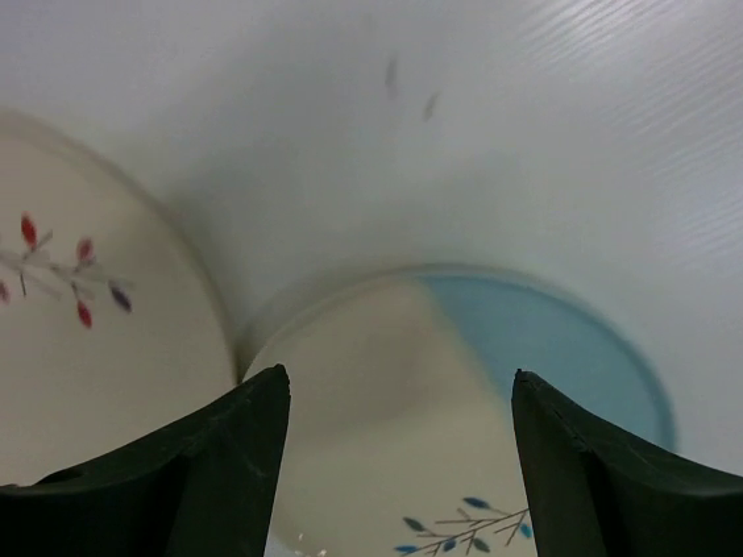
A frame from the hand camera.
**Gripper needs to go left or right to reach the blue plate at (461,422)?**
right

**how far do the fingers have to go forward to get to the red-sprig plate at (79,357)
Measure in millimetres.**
57

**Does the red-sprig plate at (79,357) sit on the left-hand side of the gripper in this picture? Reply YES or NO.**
YES.

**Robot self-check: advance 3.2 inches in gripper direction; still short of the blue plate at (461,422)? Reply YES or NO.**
NO.

